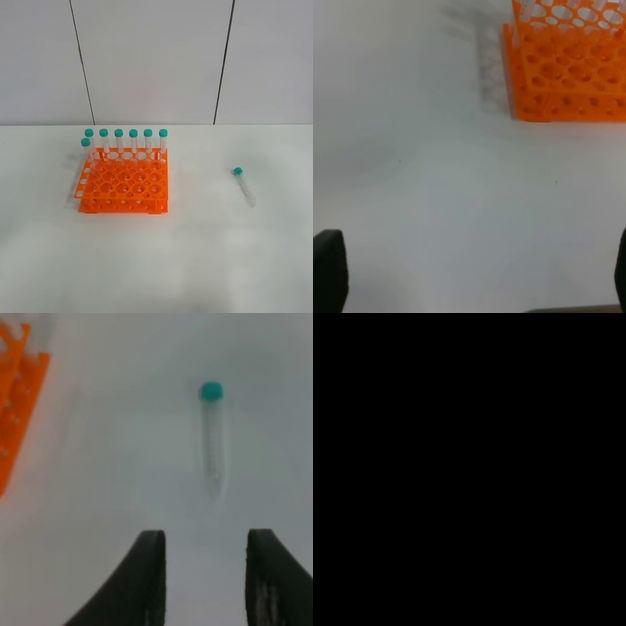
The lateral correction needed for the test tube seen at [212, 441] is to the right.
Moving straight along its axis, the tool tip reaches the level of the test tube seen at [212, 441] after 225 mm.
